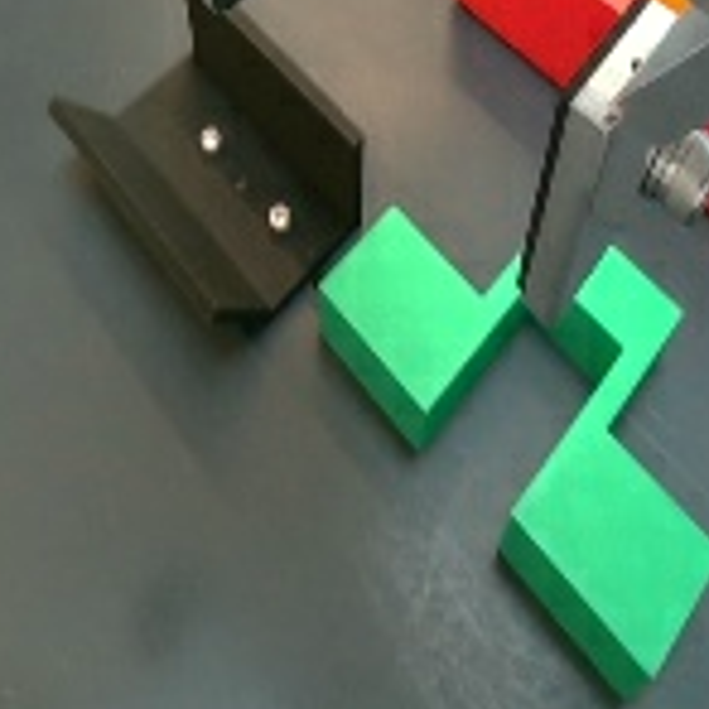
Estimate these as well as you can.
The image puts the fixture at pixel (214,176) at a depth of 0.358 m.
The vector from the fixture at pixel (214,176) to the point at (166,258) has a length of 0.063 m.
The point at (166,258) is at a depth of 0.306 m.
The point at (229,176) lies at roughly 0.358 m from the camera.
